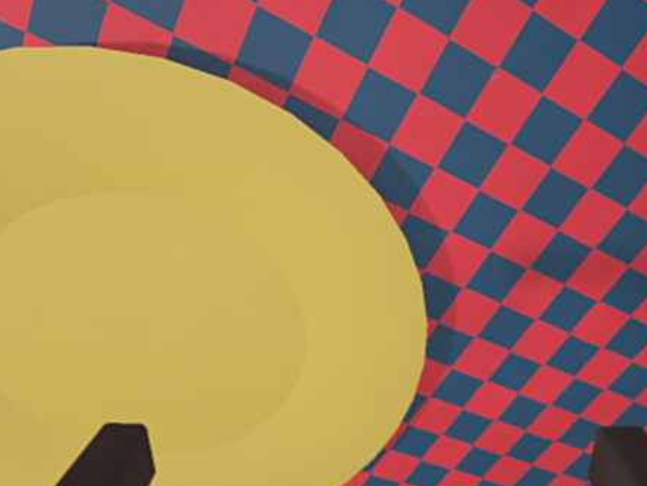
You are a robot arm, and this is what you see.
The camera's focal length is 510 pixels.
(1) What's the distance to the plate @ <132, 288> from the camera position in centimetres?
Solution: 22.3 cm
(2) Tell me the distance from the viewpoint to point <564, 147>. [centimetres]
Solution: 20.4 cm
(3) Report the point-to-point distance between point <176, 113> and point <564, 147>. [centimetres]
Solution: 15.1 cm
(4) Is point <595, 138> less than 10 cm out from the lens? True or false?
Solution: false
